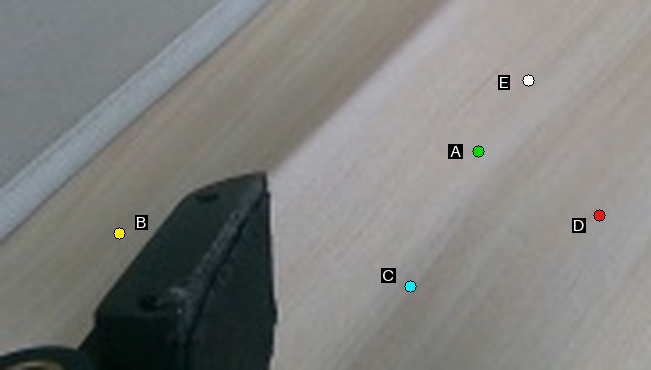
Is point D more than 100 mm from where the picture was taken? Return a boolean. True
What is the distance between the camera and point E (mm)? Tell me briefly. Somewhere near 204 mm.
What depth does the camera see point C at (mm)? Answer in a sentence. Point C sits about 181 mm away.
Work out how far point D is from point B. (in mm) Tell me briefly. 116 mm or so.
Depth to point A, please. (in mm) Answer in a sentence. That's 195 mm.
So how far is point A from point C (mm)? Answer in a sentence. I get 40 mm.
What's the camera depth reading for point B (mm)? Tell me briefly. Estimated at 185 mm.
